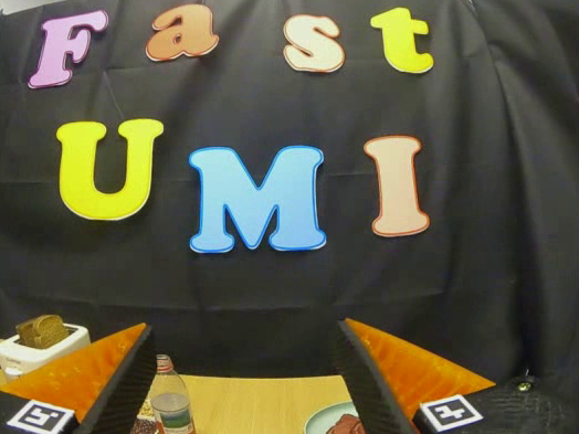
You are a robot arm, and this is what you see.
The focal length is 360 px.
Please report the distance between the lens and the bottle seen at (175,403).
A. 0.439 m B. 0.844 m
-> A
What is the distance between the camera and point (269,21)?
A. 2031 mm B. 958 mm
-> B
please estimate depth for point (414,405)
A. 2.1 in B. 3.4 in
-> B
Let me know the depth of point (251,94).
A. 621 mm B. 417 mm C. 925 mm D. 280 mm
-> C
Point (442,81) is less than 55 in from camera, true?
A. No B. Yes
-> B
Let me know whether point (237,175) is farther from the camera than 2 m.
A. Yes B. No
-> B
